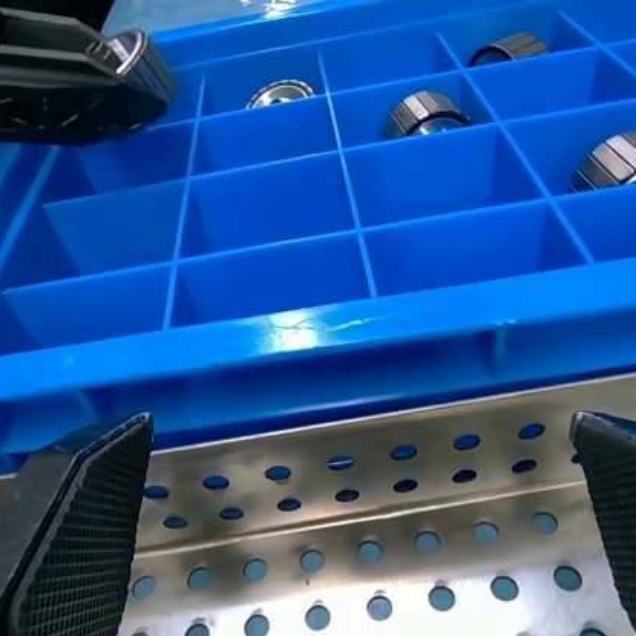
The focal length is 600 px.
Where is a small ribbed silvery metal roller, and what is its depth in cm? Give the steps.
Position in the image: (520, 45)
Edges: (473, 54), (543, 41)
Size in the image = √((543 - 473)² + (54 - 41)²) = 71 px
Real size ≈ 2.9 cm
Distance = focal length · real size / size in the image = 600 · 2.9 / 71 = 24.5 cm
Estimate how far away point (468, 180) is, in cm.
22.0
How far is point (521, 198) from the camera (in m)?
0.19
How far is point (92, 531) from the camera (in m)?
0.07
